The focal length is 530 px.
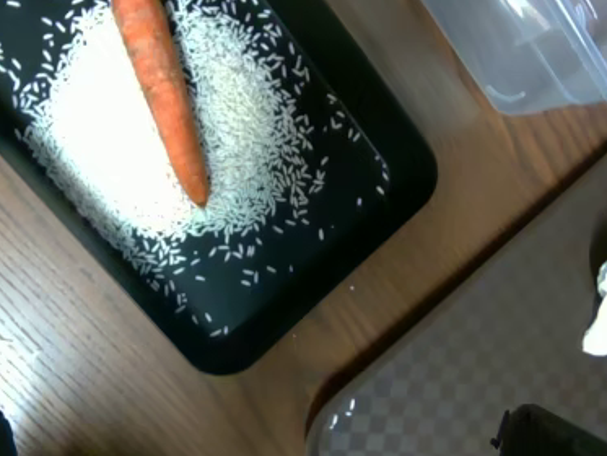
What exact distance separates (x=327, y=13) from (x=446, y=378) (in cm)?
25.0

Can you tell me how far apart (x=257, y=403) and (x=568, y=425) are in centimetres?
26.8

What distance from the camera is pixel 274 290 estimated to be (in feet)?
1.083

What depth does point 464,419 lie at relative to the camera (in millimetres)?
377

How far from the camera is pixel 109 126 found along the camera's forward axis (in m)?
0.295

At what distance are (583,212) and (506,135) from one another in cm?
8.4

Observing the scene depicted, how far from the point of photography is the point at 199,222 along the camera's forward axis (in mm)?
314

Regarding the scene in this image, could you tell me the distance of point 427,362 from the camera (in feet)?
1.203

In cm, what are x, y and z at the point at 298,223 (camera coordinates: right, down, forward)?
(-0.4, -0.2, 33.5)

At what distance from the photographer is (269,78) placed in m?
0.327

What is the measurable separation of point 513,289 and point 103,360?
0.283m

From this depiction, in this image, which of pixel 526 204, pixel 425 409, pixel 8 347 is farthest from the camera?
pixel 526 204

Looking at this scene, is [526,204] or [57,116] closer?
[57,116]

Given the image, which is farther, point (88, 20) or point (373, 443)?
point (373, 443)

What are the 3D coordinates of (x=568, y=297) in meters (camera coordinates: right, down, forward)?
(0.194, 0.051, 0.404)

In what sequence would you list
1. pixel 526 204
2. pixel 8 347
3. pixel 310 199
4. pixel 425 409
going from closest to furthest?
pixel 8 347, pixel 310 199, pixel 425 409, pixel 526 204

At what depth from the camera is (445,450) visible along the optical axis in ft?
1.223

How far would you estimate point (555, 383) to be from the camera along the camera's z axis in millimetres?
402

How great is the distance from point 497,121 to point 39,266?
315 millimetres

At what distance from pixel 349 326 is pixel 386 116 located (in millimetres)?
136

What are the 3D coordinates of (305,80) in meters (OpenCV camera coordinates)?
(0.000, -0.092, 0.335)

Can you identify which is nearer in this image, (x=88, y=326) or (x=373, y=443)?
(x=88, y=326)

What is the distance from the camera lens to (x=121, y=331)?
0.992 ft
